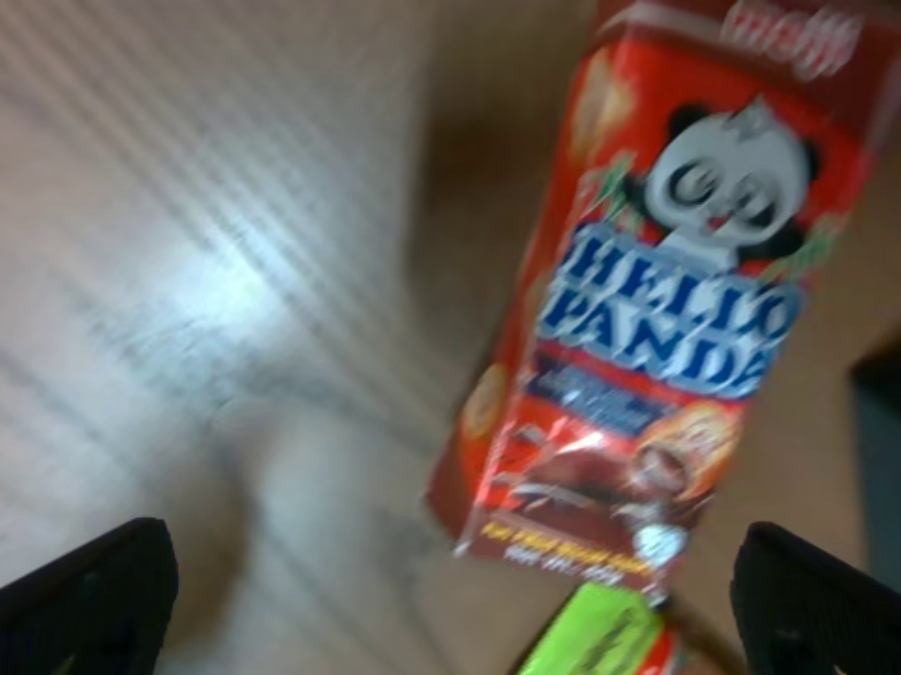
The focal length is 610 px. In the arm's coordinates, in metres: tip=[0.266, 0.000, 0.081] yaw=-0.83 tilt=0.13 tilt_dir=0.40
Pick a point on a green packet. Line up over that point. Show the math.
Green packet: at (609, 638)
Going straight down, the gripper lands at: (432, 346)
Offset right in the picture ≈ 0.060 m
Offset up in the picture ≈ -0.101 m
Picture right, in the arm's axes = (cos(yaw), sin(yaw)) = (cos(-0.83), sin(-0.83)) = (0.675, -0.738)
Picture up, in the arm's axes = (-sin(yaw), cos(yaw)) = (0.738, 0.675)
Move = offset right × picture right + offset up × picture up = 0.060 × (0.675, -0.738) + (-0.101) × (0.738, 0.675) = (-0.034, -0.112) m
New position = tip + move = (0.266, 0.000) + (-0.034, -0.112) = (0.232, -0.112) m
Distance to move = √((-0.034)² + (-0.112)²) = 0.117 m
Lined up before moving (within 0.02 m)? 0.117 ≥ 0.02, so no
